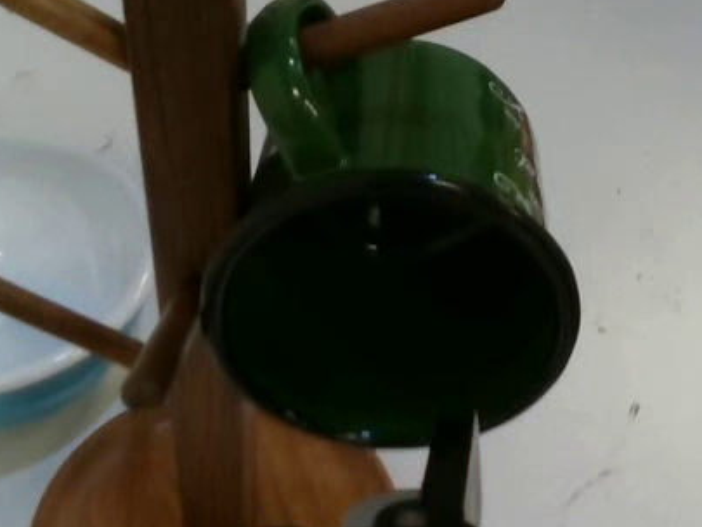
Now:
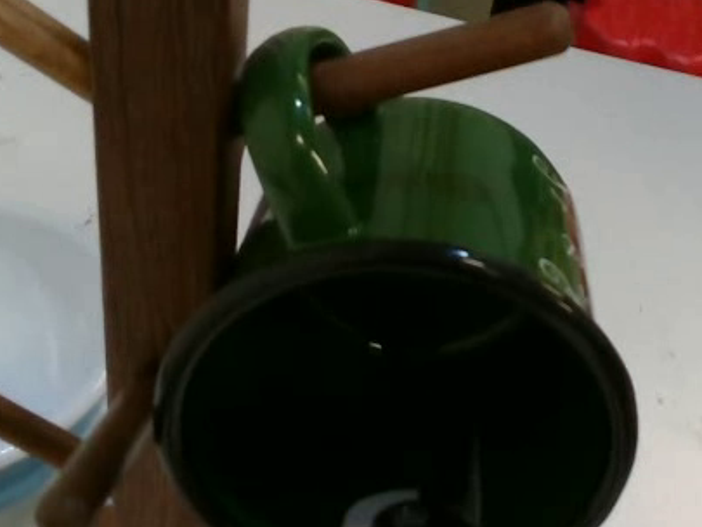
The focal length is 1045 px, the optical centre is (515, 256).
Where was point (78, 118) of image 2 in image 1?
hidden
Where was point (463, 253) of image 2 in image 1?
[432, 176]
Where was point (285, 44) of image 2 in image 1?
[277, 11]
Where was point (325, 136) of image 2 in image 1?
[315, 85]
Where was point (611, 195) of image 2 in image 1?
[589, 86]
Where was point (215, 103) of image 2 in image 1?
[227, 68]
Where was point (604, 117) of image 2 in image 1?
[580, 9]
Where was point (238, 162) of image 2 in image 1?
[248, 110]
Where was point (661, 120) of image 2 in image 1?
[635, 9]
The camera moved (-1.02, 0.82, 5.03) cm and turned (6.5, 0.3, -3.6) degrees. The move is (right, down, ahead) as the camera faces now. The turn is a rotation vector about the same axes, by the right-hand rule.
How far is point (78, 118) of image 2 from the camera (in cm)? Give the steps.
Same point in image 1: hidden, so can't triangulate
Depth by eye ~ 58.5 cm
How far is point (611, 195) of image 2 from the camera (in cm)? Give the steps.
Same point in image 1: (589, 86)
Lens distortion: small
Without the rotation = (589, 86) rotated by (-6.5, -0.3, 3.6) degrees = (589, 211)
Parallax in x = 589 - 611 = -22 px
Pixels from centre = 589 - 515 = 74 px
Depth = (focal length * move right - pixels from centre * move ahead) / parallax = (1045 * (-1.02) - 74 * 5.03) / (-22) = (-1065.9 - 372.22) / (-22) = -1438.12 / (-22) = 65.4 cm
